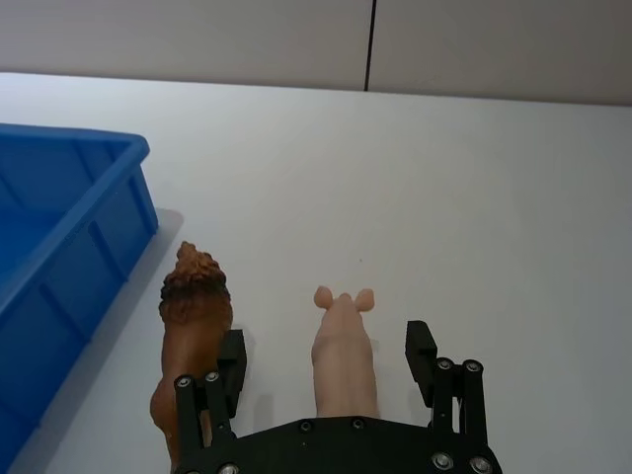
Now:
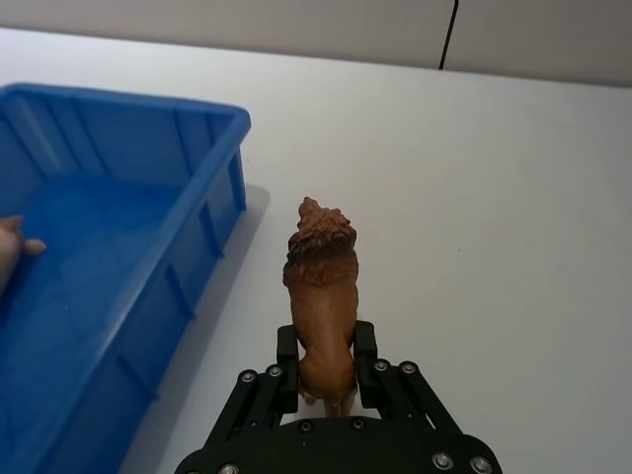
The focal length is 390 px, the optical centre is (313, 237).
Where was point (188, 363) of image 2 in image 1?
[80, 388]
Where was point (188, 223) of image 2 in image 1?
[66, 248]
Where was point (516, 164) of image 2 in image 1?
[425, 176]
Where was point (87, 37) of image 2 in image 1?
[19, 72]
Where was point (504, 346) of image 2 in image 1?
[394, 349]
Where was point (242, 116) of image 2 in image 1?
[139, 143]
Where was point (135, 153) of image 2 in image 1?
[44, 184]
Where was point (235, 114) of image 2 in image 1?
[132, 141]
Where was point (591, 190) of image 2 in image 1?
[491, 196]
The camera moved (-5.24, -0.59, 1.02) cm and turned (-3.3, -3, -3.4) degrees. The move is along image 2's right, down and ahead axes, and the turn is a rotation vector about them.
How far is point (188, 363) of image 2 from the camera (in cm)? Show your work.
In image 1: (80, 388)
Lens distortion: small
Without the rotation = (80, 388) rotated by (3.3, 3, 3.4) degrees = (104, 346)
Disparity in x = 104 - 188 = -84 px
Pixels from centre = 104 - 313 = -209 px
Depth = (focal length * move right - pixels from centre * move ahead) / disparity = (390 * (-5.24) - (-209) * 1.02) / (-84) = (-2043.6 - (-213.18)) / (-84) = -1830.42 / (-84) = 21.8 cm
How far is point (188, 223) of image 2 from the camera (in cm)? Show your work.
In image 1: (66, 248)
Lens distortion: small
Without the rotation = (66, 248) rotated by (3.3, 3, 3.4) degrees = (94, 212)
Disparity in x = 94 - 188 = -94 px
Pixels from centre = 94 - 313 = -219 px
Depth = (focal length * move right - pixels from centre * move ahead) / disparity = (390 * (-5.24) - (-219) * 1.02) / (-94) = (-2043.6 - (-223.38)) / (-94) = -1820.22 / (-94) = 19.4 cm
